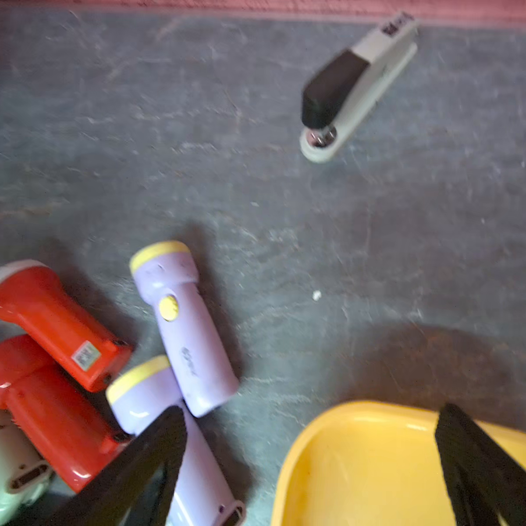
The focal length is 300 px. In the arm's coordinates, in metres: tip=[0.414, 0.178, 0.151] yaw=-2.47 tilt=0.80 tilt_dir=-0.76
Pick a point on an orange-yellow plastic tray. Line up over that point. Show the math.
Orange-yellow plastic tray: at (360, 474)
Where the gripper would land: (334, 390)
Error right in the picture ≈ 0.018 m
Error up in the picture ≈ -0.049 m
Picture right, in the arm's axes = (cos(yaw), sin(yaw)) = (cos(-2.47), sin(-2.47)) = (-0.783, -0.622)
Picture up, in the arm's axes = (-sin(yaw), cos(yaw)) = (0.622, -0.783)
Move = error right · picture right + error up · picture up = 0.018 · (-0.783, -0.622) + (-0.049) · (0.622, -0.783) = (-0.045, 0.027) m
Target = tip + move = (0.414, 0.178) + (-0.045, 0.027) = (0.369, 0.205) m
Length of the move = √((-0.045)² + 0.027²) = 0.052 m
Lined up before moving (within 0.02 m)? 0.052 ≥ 0.02, so no
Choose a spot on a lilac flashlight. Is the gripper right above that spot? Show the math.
Lilac flashlight: at (164, 271)
Where the gripper would land: (334, 390)
Error right in the picture ≈ -0.121 m
Error up in the picture ≈ 0.079 m
Picture right, in the arm's axes = (cos(yaw), sin(yaw)) = (cos(-2.47), sin(-2.47)) = (-0.783, -0.622)
Picture up, in the arm's axes = (-sin(yaw), cos(yaw)) = (0.622, -0.783)
Move = error right · picture right + error up · picture up = -0.121 · (-0.783, -0.622) + 0.079 · (0.622, -0.783) = (0.144, 0.013) m
Target = tip + move = (0.414, 0.178) + (0.144, 0.013) = (0.558, 0.191) m
Length of the move = √(0.144² + 0.013²) = 0.145 m
Lined up (within 0.02 m)? 0.145 ≥ 0.02, so no
